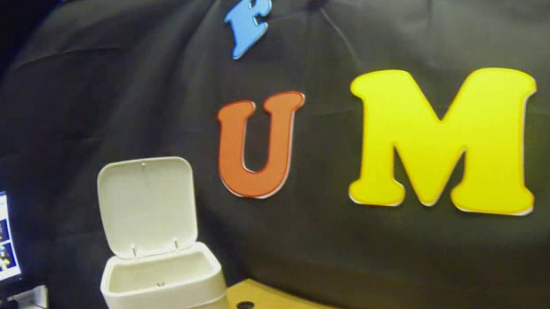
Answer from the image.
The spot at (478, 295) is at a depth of 14.5 in.
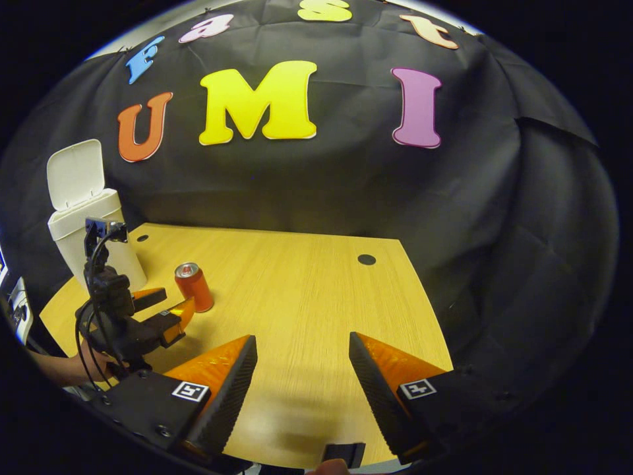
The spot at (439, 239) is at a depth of 26.1 in.
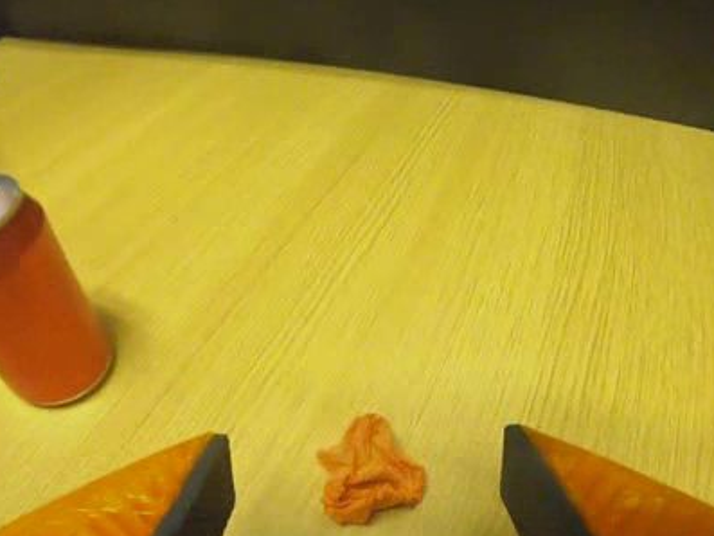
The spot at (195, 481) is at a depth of 5.0 in.
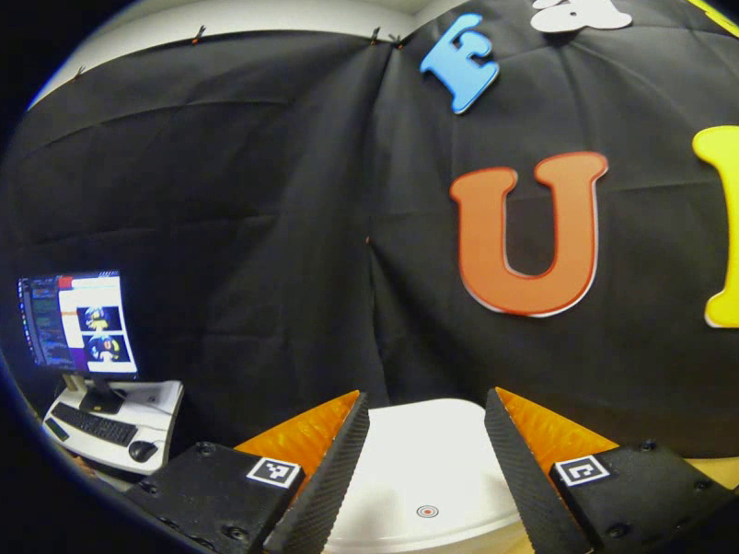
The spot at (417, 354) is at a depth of 26.9 in.
